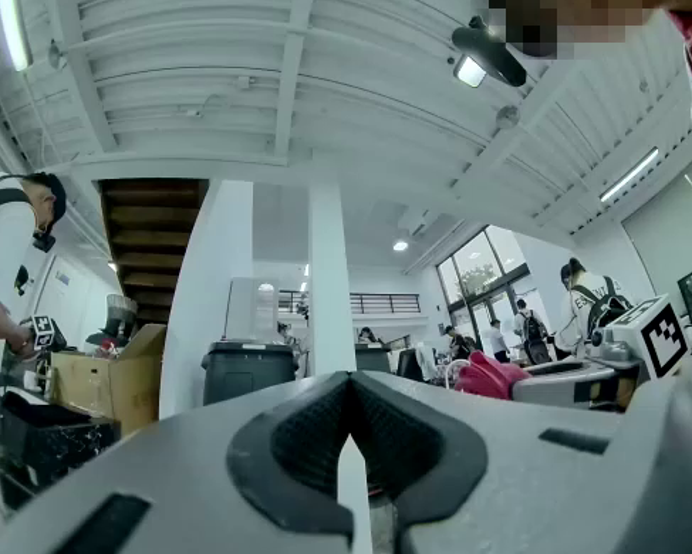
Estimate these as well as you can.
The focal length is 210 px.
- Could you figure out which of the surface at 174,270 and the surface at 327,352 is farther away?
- the surface at 174,270
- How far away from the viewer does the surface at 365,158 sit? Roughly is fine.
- 1.9 m
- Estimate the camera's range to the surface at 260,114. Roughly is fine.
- 1.4 m
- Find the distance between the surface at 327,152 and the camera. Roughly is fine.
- 1.8 m
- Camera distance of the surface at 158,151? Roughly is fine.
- 1.3 m
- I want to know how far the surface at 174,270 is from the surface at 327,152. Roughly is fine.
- 2.2 m
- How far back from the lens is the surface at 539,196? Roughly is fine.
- 2.4 m
